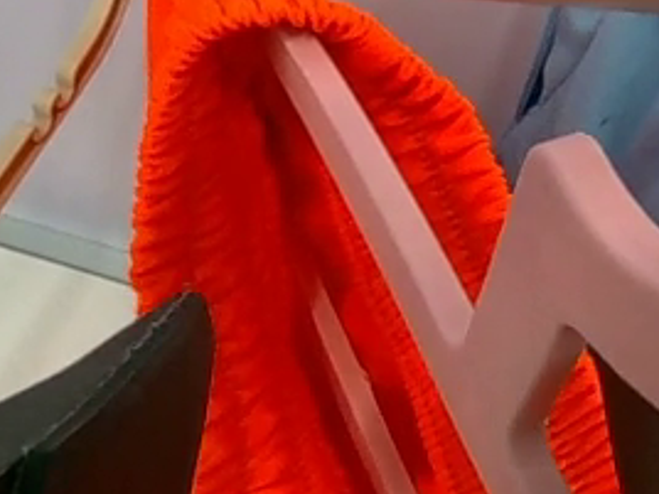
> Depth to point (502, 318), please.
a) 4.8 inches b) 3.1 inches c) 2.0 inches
a) 4.8 inches
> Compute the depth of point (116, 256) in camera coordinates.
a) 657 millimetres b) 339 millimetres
a) 657 millimetres
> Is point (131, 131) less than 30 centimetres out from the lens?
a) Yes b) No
b) No
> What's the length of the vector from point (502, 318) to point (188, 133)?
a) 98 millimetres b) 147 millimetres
a) 98 millimetres
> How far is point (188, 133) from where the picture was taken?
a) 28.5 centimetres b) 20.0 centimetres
b) 20.0 centimetres
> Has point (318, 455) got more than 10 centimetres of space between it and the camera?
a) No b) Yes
b) Yes
